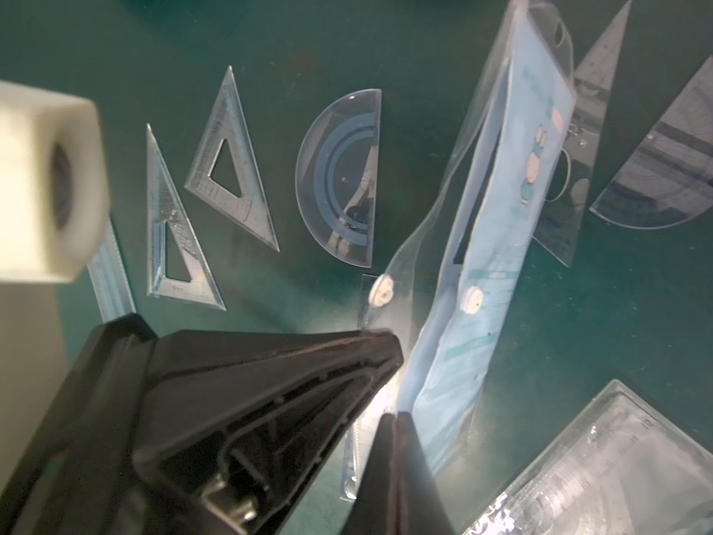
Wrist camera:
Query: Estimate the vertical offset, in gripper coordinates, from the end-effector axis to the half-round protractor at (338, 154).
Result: 2.3 inches up
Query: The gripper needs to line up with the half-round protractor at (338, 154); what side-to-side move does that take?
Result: 1.5 inches to the left
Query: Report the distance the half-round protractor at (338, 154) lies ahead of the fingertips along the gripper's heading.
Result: 5.7 inches
